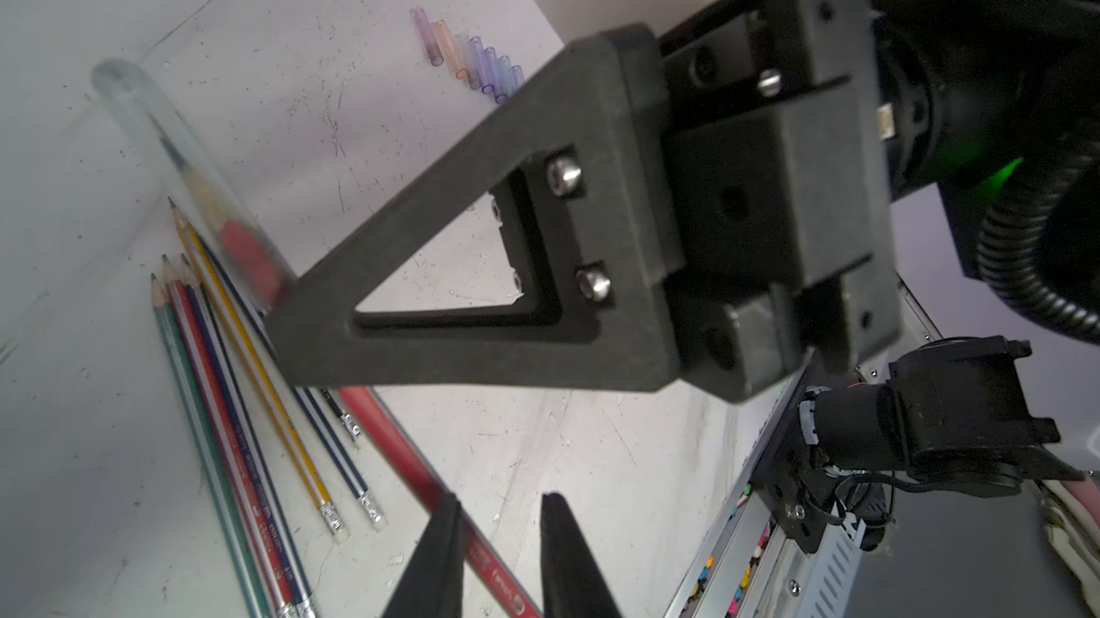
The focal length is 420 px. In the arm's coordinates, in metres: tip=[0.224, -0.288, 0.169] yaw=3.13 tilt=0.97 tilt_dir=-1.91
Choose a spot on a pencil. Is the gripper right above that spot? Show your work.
Pencil: pixel (179, 361)
Where the gripper would land: (385, 498)
Error right in the image ~ -0.105 m
Error up in the image ~ 0.057 m
Image right, in the arm's axes = (cos(yaw), sin(yaw)) = (cos(3.13), sin(3.13)) = (-1.000, 0.012)
Image up, in the arm's axes = (-sin(yaw), cos(yaw)) = (-0.012, -1.000)
Move = error right * image right + error up * image up = -0.105 * (-1.000, 0.012) + 0.057 * (-0.012, -1.000) = (0.104, -0.058) m
Goal = tip + move = (0.224, -0.288) + (0.104, -0.058) = (0.328, -0.346) m
Length of the move = sqrt(0.104**2 + (-0.058)**2) = 0.119 m
Lined up (within 0.02 m)? 0.119 >= 0.02, so no
